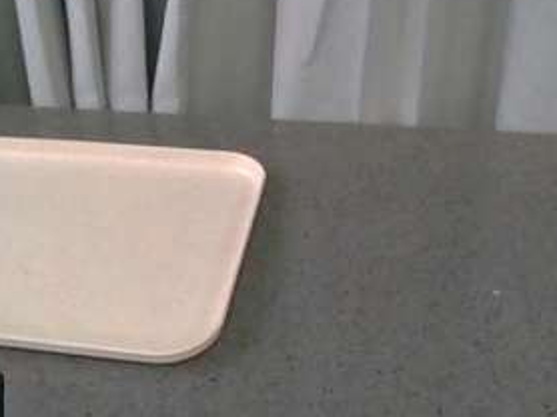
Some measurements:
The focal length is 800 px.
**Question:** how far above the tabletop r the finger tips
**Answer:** approximately 0.239 m

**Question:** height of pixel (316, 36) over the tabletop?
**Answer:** approximately 0.083 m

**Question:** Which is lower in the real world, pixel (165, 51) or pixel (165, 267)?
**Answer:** pixel (165, 267)

